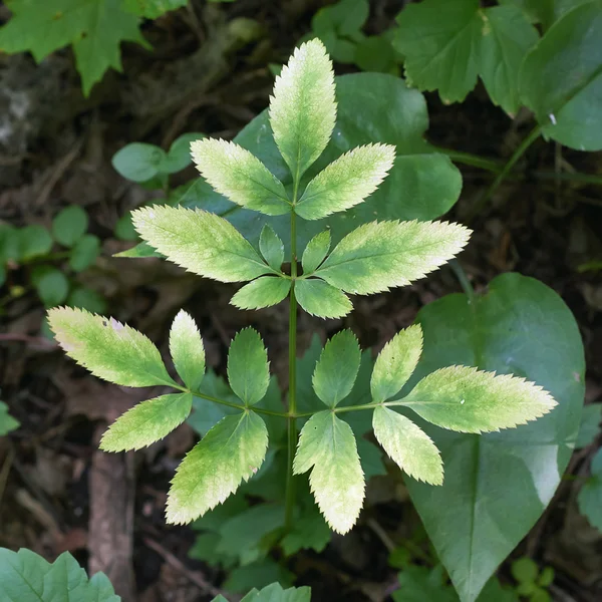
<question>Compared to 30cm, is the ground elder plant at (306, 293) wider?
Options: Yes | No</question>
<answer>No</answer>
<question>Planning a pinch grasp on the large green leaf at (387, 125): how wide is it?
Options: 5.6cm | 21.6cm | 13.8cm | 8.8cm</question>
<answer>5.6cm</answer>
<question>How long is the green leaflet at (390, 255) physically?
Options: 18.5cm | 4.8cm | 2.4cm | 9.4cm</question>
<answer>4.8cm</answer>
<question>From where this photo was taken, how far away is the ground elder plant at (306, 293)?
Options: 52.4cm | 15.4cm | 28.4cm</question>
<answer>28.4cm</answer>
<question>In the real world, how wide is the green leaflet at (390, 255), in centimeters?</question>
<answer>1.9cm</answer>
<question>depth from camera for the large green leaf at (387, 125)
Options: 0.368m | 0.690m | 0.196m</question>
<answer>0.368m</answer>
